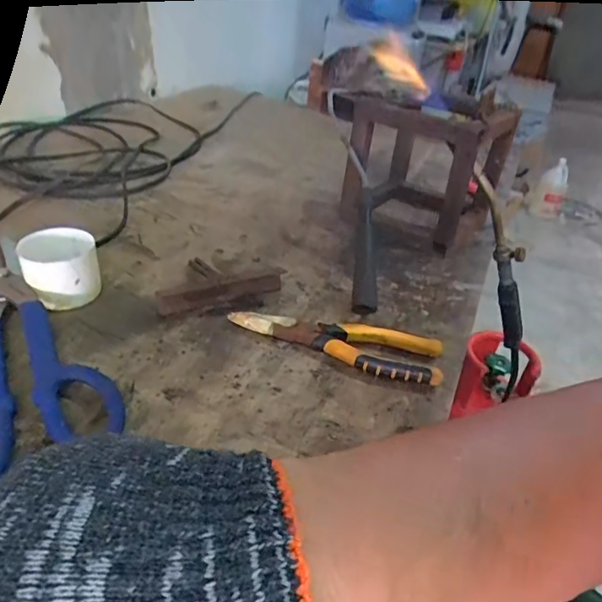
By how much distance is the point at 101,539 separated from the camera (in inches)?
4.24

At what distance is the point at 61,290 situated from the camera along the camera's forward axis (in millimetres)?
444

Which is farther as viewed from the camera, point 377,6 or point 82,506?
point 377,6

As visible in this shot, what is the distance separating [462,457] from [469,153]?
463 mm

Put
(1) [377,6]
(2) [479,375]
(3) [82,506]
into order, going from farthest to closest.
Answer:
1. (1) [377,6]
2. (2) [479,375]
3. (3) [82,506]

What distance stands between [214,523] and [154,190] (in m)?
0.63

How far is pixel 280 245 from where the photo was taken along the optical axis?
58.0 cm

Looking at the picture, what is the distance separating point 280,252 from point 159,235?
15.0 centimetres

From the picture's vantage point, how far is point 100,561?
104 millimetres

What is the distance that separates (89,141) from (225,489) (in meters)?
0.82

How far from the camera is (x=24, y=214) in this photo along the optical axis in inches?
23.58

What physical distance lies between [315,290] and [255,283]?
65 millimetres

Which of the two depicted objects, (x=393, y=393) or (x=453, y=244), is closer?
(x=393, y=393)

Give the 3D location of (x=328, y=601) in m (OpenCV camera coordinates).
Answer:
(0.006, 0.072, 0.117)

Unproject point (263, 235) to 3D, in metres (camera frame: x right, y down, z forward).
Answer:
(-0.046, -0.079, 0.592)

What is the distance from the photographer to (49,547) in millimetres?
105

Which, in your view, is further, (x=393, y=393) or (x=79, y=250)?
(x=79, y=250)

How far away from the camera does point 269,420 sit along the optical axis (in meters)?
0.37

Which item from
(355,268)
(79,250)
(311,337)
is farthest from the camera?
(355,268)

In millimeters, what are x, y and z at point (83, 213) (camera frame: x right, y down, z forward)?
(-274, -111, 618)

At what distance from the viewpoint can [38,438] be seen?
1.099ft

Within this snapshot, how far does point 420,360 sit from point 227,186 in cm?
40.9

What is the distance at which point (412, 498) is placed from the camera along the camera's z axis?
0.15 meters
